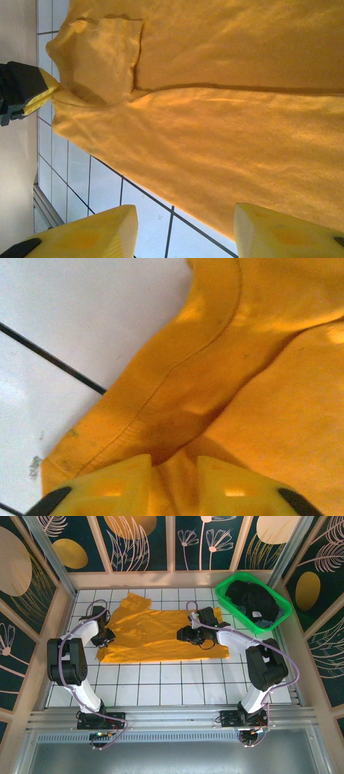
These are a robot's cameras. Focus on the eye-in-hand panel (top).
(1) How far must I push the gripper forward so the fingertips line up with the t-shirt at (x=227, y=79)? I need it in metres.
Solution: 0.109
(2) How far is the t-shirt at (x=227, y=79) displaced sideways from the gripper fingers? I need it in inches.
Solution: right by 1.3
